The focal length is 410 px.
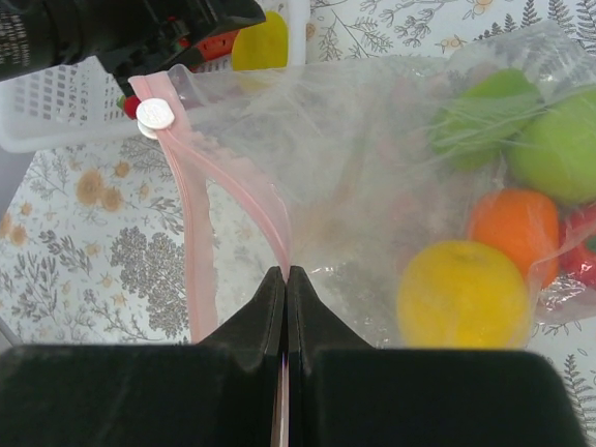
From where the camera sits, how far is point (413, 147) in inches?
14.01

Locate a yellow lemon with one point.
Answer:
[463,292]

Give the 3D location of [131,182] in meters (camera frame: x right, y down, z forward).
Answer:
(-0.197, -0.049, 0.478)

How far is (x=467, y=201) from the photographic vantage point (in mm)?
330

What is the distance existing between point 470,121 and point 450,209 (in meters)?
0.07

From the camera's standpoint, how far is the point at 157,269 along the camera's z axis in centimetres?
45.3

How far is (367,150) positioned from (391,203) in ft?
0.17

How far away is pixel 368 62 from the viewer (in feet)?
1.26

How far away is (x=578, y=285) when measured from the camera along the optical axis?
29.1 centimetres

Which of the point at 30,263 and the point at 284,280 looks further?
the point at 30,263

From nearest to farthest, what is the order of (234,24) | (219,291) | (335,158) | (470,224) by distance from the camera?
1. (234,24)
2. (470,224)
3. (335,158)
4. (219,291)

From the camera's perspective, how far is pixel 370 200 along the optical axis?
365 millimetres

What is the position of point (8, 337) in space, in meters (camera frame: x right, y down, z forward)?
(-0.390, 0.154, 0.535)

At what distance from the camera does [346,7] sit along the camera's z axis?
39.9 cm

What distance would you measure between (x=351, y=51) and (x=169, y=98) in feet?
0.93

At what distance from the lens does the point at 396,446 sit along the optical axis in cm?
2.9

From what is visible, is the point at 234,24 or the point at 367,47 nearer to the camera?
the point at 234,24

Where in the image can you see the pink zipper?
(196, 251)

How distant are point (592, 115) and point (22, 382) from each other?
1.172 ft
